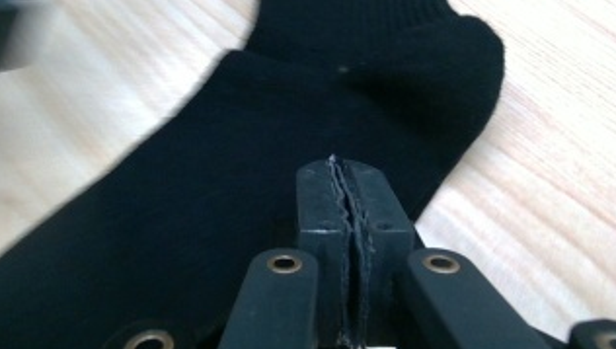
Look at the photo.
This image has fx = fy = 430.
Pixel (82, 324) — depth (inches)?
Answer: 3.6 inches.
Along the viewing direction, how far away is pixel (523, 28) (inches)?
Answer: 6.8 inches.
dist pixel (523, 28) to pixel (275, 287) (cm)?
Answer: 16.0 centimetres.
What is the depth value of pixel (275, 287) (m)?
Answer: 0.065 metres.
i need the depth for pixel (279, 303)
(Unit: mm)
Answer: 62 millimetres.
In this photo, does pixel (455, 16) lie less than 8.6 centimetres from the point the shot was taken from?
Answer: Nope.
